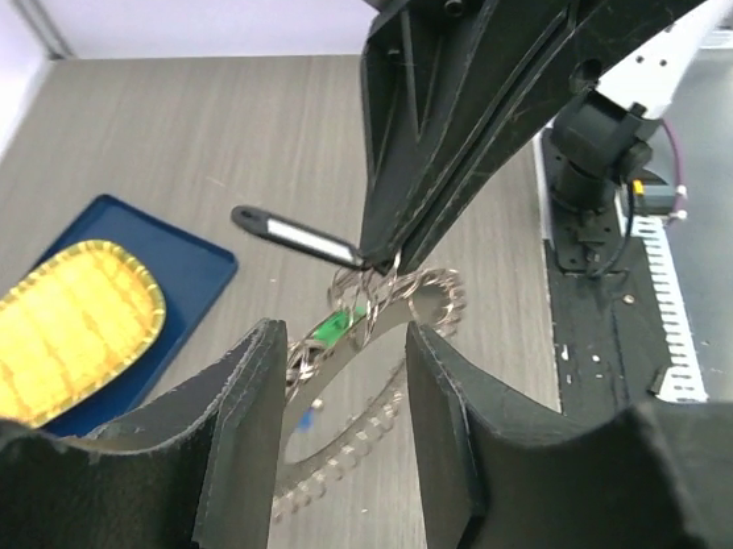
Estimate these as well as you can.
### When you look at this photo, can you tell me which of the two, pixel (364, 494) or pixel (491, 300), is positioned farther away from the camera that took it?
Pixel (491, 300).

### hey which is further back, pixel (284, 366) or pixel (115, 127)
Pixel (115, 127).

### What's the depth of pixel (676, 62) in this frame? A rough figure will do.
42cm.

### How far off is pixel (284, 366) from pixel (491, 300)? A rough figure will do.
43cm.

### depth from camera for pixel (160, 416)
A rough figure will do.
8cm.

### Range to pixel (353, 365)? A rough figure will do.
51cm.

